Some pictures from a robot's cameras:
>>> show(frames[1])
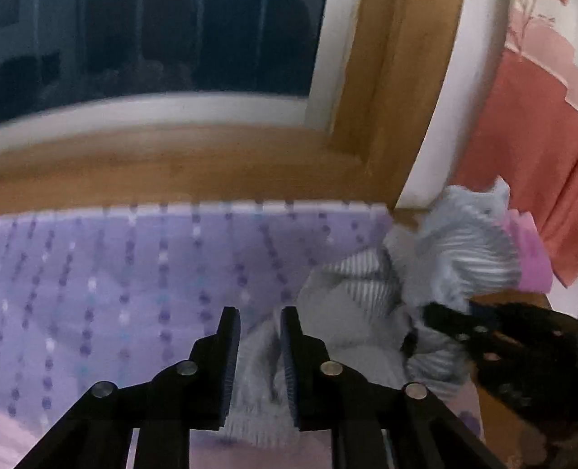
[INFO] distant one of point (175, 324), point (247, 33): Point (247, 33)
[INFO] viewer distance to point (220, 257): 0.298 m
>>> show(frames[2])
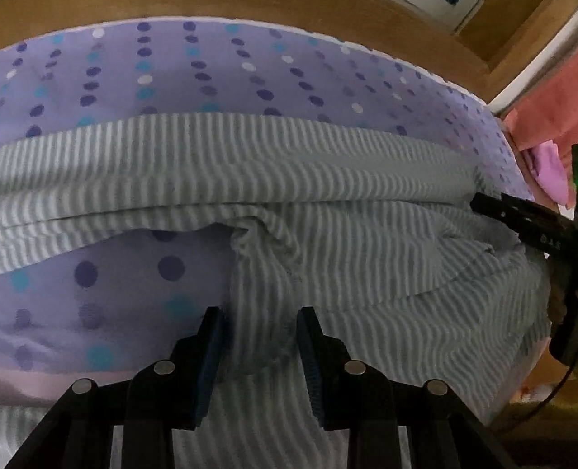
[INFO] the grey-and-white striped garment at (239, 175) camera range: 0.126 m
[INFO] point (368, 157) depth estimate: 0.173 m
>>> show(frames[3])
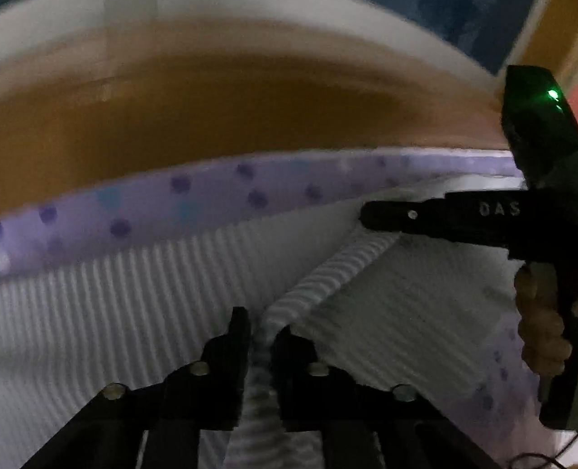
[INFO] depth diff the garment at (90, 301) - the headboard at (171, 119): -0.034 m
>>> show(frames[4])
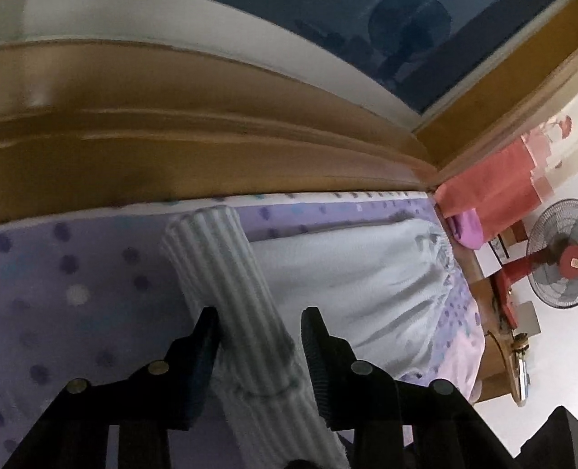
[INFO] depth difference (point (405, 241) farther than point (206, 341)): 0.310 m
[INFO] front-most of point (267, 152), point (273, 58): Point (267, 152)
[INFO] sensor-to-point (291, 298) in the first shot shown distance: 0.277 m
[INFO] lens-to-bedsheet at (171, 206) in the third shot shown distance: 0.147 m
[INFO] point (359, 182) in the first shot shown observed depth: 0.394 m
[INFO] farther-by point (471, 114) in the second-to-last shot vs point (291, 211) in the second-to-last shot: 0.115 m
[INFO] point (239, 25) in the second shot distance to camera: 0.219 m
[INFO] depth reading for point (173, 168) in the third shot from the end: 0.122 m
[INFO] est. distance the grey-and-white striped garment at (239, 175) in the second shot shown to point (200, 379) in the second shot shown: 0.089 m
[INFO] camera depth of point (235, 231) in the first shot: 0.330 m
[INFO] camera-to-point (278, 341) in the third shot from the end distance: 0.119 m
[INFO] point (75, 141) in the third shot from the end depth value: 0.110 m
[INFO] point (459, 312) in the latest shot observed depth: 0.459 m
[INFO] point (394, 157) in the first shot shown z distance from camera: 0.375 m
